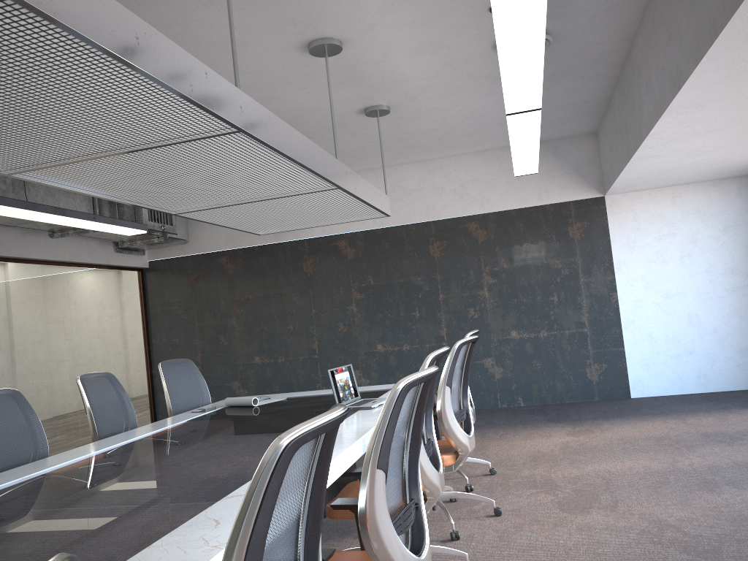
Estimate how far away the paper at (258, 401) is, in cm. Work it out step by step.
Endpoints: (224, 402), (285, 399)
Real size ≈ 51.2 cm
Apparent size = √((285 − 224)² + (402 − 399)²) = 61 px
Focal length ≈ 650 px
Distance = focal length × real size ÷ apparent size = 650 × 51.2 ÷ 61 = 545.6 cm
